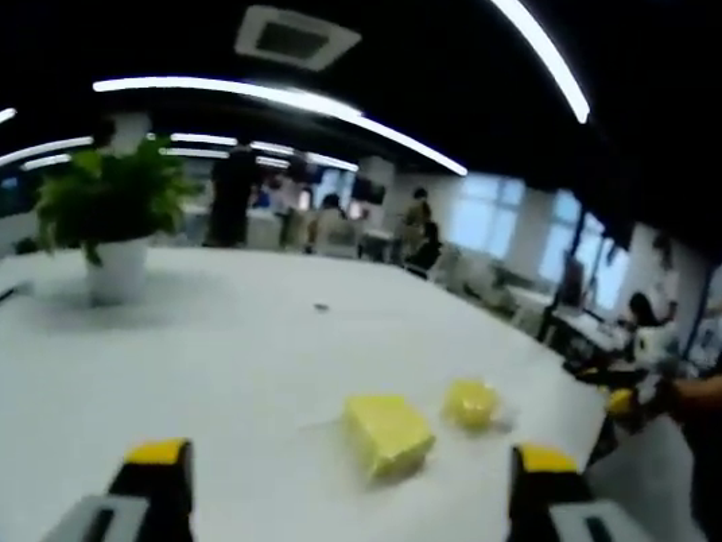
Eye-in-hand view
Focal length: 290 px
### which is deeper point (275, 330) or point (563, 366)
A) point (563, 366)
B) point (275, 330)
A

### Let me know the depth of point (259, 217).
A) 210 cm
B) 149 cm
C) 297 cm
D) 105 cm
C

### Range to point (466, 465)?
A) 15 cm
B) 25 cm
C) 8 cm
B

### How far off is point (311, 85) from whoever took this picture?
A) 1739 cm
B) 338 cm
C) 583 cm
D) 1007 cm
B

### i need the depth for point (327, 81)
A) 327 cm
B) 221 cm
A

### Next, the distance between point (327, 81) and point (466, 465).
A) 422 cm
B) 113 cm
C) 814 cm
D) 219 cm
A

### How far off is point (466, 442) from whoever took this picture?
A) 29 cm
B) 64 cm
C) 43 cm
A

